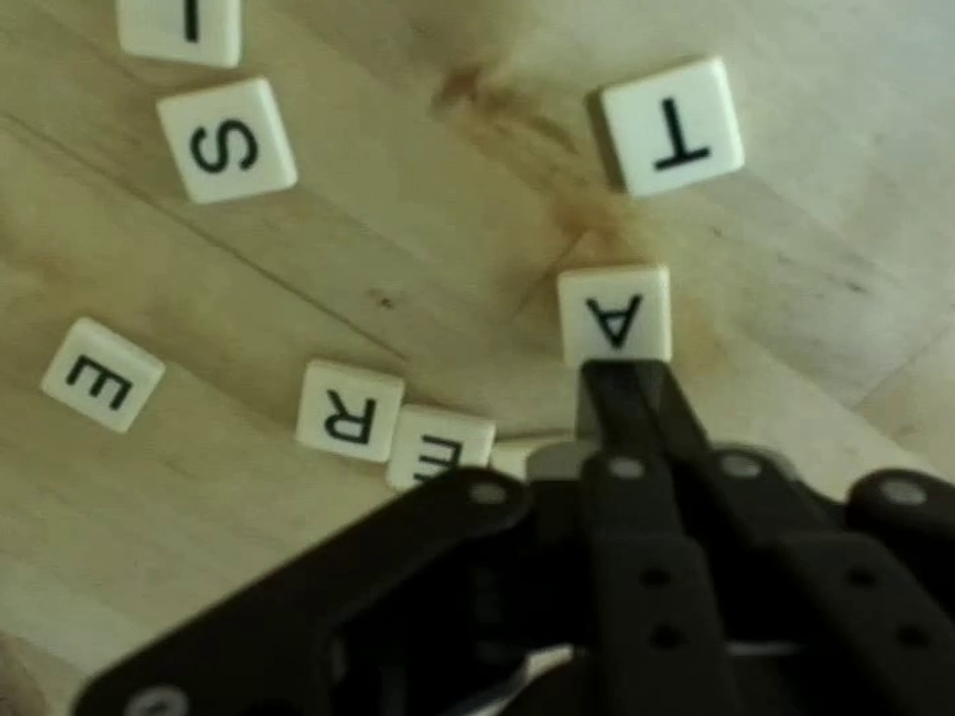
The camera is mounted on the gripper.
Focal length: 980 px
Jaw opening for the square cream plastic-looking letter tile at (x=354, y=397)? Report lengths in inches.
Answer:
It measures about 0.7 inches.
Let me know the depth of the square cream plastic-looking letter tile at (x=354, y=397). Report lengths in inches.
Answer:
The depth is 7.4 inches.
